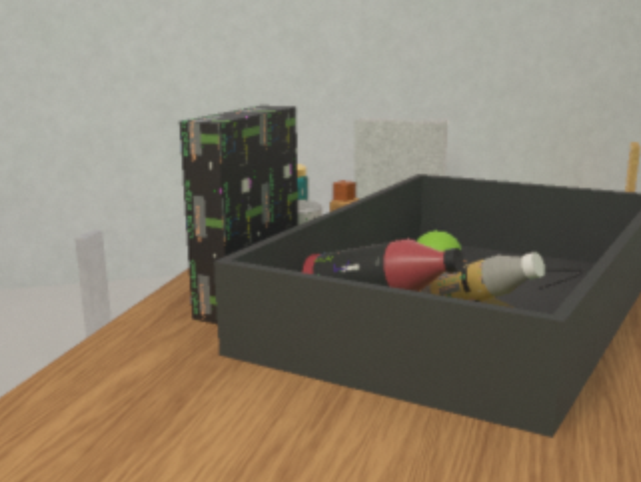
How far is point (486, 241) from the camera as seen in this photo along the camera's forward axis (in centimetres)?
137.5

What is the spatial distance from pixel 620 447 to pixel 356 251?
390 mm

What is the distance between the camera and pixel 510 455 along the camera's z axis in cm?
73.3

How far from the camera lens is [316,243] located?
110.4cm

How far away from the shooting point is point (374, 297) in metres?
0.825

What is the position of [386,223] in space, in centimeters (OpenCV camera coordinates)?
(10.7, -2.8, 130.0)

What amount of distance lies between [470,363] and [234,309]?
0.288 m

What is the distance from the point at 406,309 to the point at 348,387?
12.3 cm

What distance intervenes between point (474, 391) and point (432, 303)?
0.098m

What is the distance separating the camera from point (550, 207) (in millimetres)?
1308

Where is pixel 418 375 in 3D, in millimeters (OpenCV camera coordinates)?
(102, 140, 821)

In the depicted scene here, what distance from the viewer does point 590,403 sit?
83.3 centimetres

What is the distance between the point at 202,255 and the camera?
3.396 ft

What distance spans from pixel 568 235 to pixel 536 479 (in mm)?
681

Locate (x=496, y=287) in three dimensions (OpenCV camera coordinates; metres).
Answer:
(0.216, 0.057, 0.984)

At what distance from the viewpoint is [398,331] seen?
32.29 inches

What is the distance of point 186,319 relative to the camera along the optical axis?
107.6 centimetres
